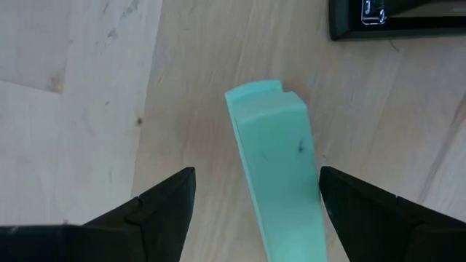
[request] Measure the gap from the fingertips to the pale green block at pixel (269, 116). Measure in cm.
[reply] About 3.3 cm.
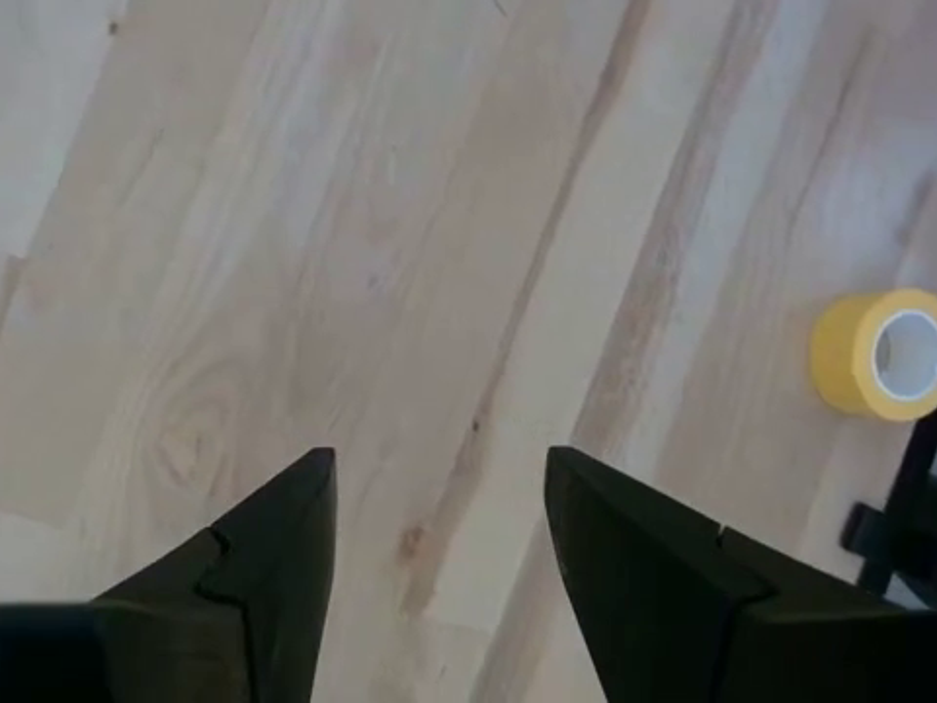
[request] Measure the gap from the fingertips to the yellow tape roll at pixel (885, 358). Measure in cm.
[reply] About 29.7 cm.
